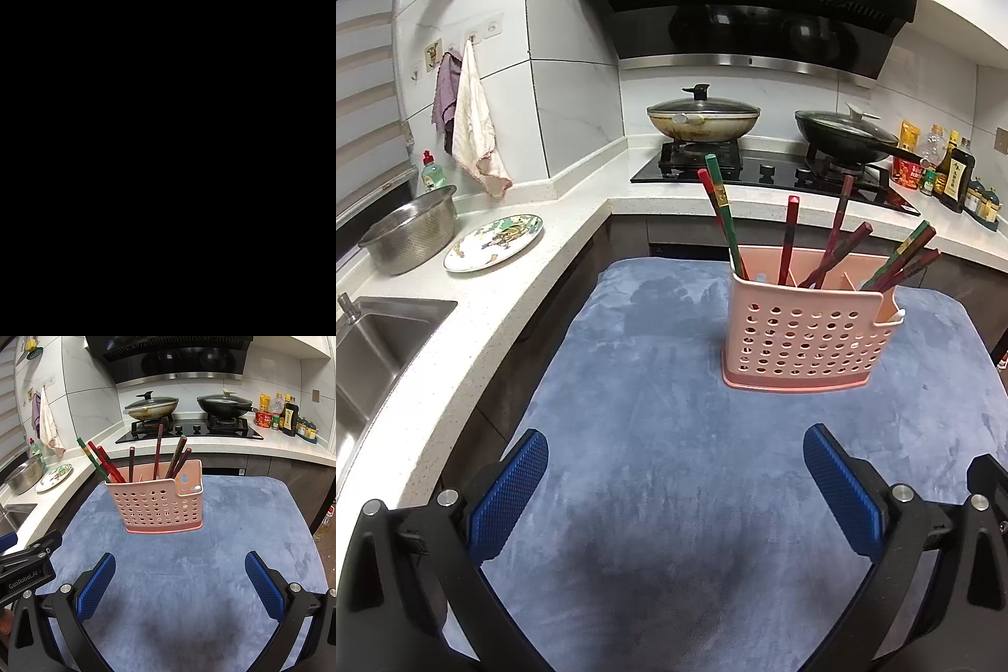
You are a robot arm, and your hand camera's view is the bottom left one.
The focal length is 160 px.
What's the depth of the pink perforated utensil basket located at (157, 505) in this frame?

The pink perforated utensil basket located at (157, 505) sits about 12.3in away.

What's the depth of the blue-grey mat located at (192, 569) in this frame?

The blue-grey mat located at (192, 569) sits about 11.5in away.

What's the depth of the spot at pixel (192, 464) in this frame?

The spot at pixel (192, 464) sits about 12.4in away.

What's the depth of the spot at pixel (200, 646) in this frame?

The spot at pixel (200, 646) sits about 6.9in away.

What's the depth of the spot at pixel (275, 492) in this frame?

The spot at pixel (275, 492) sits about 16.5in away.

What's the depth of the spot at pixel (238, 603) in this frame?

The spot at pixel (238, 603) sits about 8.7in away.

